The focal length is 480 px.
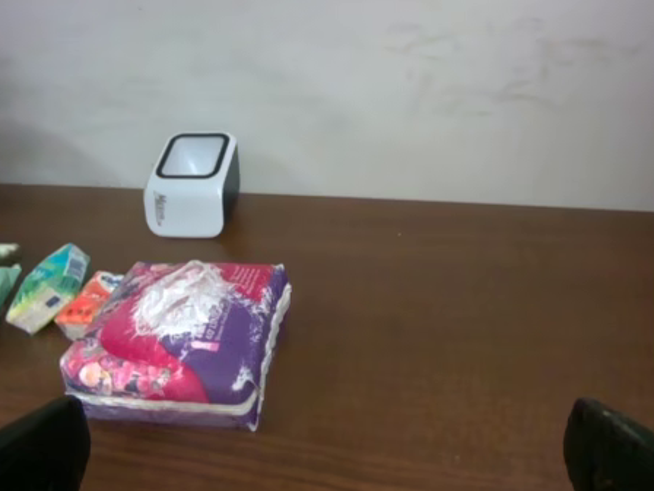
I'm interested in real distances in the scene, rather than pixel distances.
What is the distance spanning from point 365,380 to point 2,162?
2.150ft

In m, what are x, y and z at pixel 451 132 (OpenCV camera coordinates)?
(0.151, -0.137, 0.576)

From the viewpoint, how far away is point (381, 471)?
277 millimetres

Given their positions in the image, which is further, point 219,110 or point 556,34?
point 219,110

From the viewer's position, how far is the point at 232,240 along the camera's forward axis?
1.758 feet

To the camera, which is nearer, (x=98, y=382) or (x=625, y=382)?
(x=98, y=382)

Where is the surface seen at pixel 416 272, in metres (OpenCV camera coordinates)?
(0.089, 0.027, 0.471)

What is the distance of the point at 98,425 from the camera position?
30.8 centimetres

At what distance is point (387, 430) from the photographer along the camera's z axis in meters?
0.303

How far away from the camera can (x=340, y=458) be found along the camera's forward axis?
0.285 meters

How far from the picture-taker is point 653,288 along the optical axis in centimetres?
44.0

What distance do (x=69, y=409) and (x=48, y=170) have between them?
70.9cm

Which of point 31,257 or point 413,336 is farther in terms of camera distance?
point 31,257

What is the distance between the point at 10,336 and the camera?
39.0 centimetres

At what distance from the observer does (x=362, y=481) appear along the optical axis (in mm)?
271

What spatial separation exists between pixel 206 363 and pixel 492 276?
0.297 metres

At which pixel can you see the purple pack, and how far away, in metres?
(183, 344), 0.286 metres

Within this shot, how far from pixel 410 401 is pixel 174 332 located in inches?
6.47
